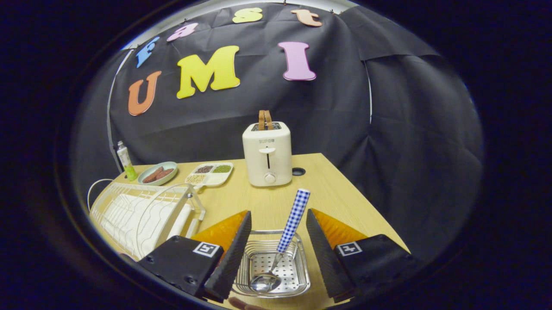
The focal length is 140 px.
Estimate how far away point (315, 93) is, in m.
0.60
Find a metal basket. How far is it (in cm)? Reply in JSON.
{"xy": [259, 252], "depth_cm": 17.4}
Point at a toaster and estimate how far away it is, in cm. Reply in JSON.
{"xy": [267, 143], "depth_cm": 31.9}
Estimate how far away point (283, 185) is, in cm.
39.2
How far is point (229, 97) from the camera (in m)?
0.55
